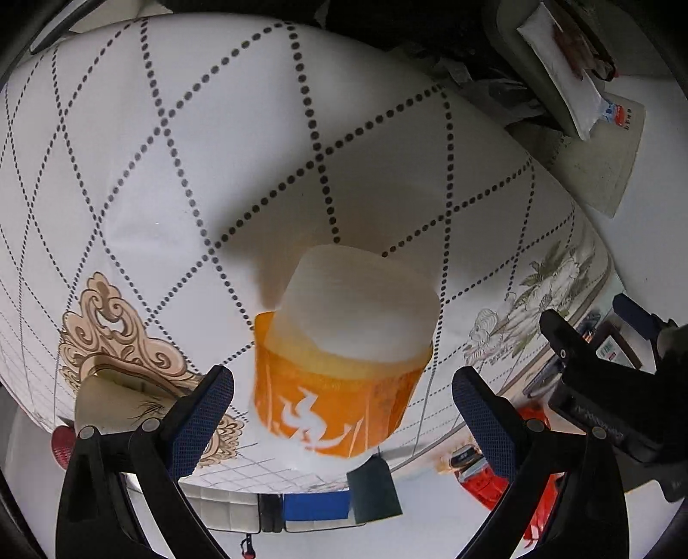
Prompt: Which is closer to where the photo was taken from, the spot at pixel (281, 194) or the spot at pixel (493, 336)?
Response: spot at pixel (281, 194)

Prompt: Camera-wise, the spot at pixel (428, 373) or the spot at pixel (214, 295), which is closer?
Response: spot at pixel (214, 295)

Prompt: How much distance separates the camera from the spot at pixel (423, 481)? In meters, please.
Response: 0.730

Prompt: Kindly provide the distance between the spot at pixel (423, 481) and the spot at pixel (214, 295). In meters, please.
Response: 0.962

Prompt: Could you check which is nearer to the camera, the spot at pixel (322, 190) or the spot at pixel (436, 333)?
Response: spot at pixel (322, 190)

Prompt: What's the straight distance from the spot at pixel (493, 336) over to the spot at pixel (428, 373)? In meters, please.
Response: 0.072

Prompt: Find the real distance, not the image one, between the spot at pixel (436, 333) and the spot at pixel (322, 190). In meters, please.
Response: 0.140

